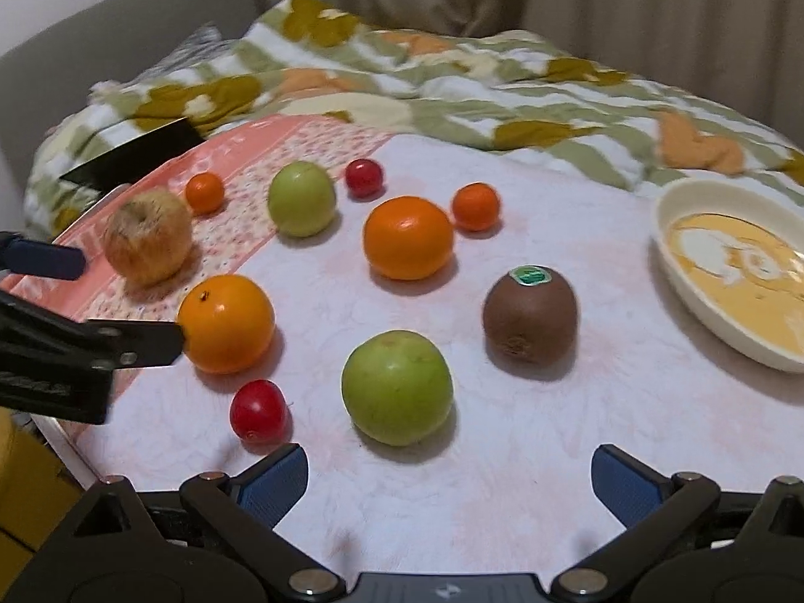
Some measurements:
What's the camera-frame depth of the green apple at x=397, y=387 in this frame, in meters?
0.198
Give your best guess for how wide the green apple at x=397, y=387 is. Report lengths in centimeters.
5.0
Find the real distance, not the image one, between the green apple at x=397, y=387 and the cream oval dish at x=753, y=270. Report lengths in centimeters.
29.0
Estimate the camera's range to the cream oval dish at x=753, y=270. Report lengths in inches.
11.8
